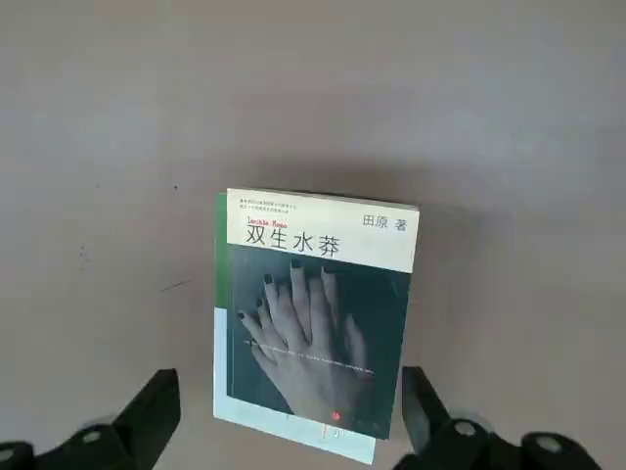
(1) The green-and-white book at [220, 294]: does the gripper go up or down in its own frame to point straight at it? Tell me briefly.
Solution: Go down.
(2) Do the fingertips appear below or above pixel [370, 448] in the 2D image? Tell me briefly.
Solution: In the 2D image, the fingertips are above pixel [370, 448].
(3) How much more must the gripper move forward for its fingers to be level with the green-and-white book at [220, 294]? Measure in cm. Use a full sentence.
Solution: The fingertips would draw even with the green-and-white book at [220, 294] after a forward move of 21.1 centimeters.
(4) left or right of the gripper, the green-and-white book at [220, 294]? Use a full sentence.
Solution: To grasp the green-and-white book at [220, 294], the jaws have to slide left.
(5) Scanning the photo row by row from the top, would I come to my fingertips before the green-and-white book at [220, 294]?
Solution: No.
